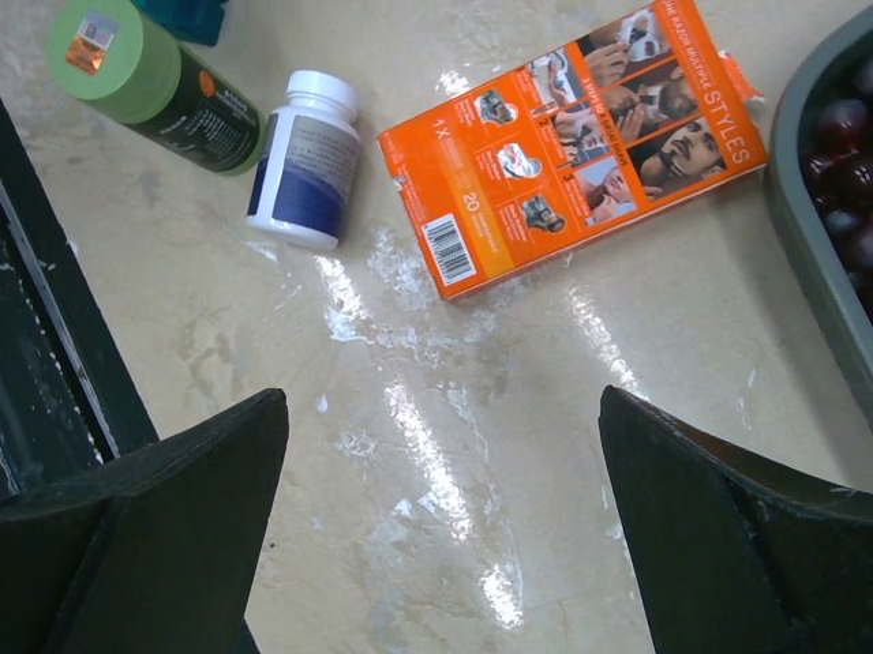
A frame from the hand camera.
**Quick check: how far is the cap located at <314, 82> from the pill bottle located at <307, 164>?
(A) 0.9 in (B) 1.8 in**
B

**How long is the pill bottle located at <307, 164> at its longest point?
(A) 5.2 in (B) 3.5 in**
B

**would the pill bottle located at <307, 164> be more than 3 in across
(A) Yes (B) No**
B

